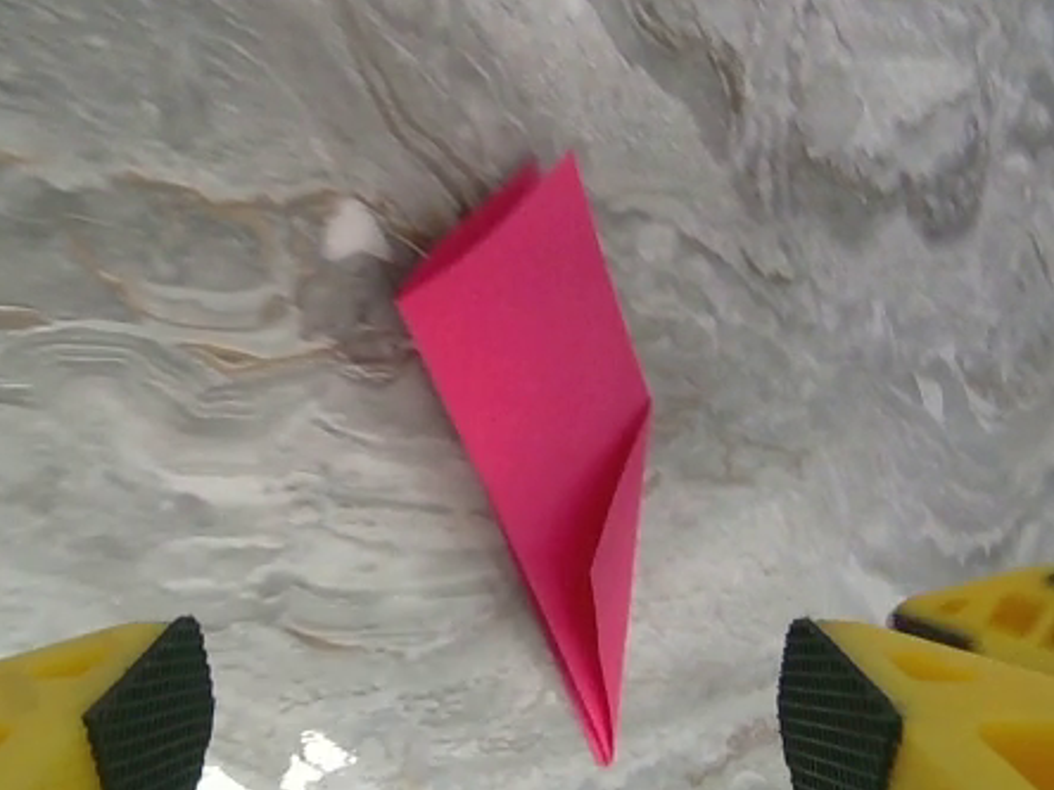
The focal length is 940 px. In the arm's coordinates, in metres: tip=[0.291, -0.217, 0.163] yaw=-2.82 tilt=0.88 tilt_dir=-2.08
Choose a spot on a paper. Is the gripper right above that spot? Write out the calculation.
Paper: pixel (542, 395)
Going straight down, the gripper lands at: (44, 529)
Gap right in the picture ~ 0.147 m
Gap up in the picture ~ 0.031 m
Picture right, in the arm's axes = (cos(yaw), sin(yaw)) = (cos(-2.82), sin(-2.82)) = (-0.949, -0.316)
Picture up, in the arm's axes = (-sin(yaw), cos(yaw)) = (0.316, -0.949)
Move = gap right * picture right + gap up * picture up = 0.147 * (-0.949, -0.316) + 0.031 * (0.316, -0.949) = (-0.130, -0.076) m
New position = tip + move = (0.291, -0.217) + (-0.130, -0.076) = (0.161, -0.293) m
Length of the move = sqrt((-0.130)**2 + (-0.076)**2) = 0.151 m
Lined up (within 0.02 m)? 0.151 >= 0.02, so no
